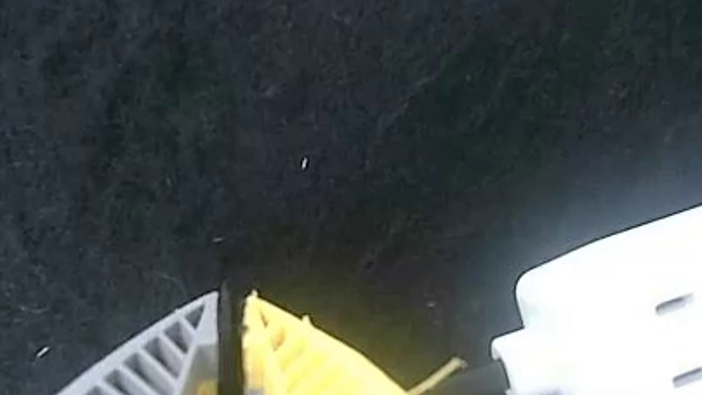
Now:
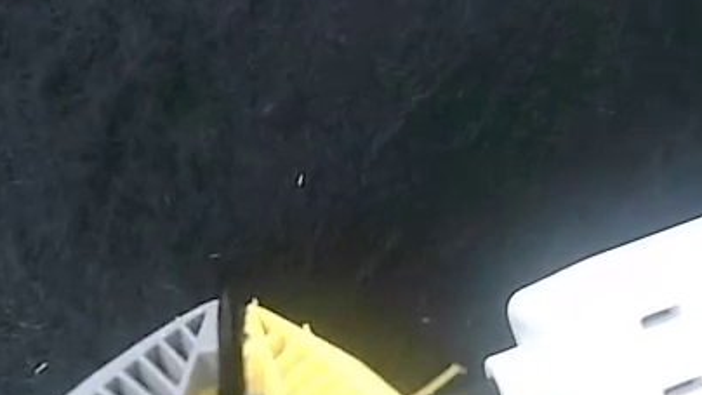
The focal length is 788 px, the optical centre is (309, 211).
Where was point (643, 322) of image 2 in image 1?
[657, 309]
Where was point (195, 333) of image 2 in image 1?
[194, 325]
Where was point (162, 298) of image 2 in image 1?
[163, 283]
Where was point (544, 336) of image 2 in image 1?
[553, 317]
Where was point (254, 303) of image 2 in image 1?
[254, 295]
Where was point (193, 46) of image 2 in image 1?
[195, 26]
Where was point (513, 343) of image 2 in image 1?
[520, 325]
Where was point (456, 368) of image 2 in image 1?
[457, 361]
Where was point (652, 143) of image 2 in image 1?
[662, 126]
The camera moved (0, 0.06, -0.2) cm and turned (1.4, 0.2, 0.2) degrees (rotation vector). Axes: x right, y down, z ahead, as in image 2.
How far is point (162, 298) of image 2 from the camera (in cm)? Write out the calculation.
Match in image 1: (163, 283)
Lens distortion: small
With the camera's turn undone = (163, 283) rotated by (-1.4, -0.2, -0.2) degrees = (160, 303)
Shift in y = 303 - 298 = 5 px, too small to triangulate
Depth by eye ≈ 13.2 cm
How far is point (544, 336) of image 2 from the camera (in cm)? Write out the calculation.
Match in image 1: (553, 317)
Lens distortion: small
With the camera's turn undone = (553, 317) rotated by (-1.4, -0.2, -0.2) degrees = (551, 336)
Shift in x = 551 - 544 = 7 px, too small to triangulate
Depth by eye ≈ 12.7 cm
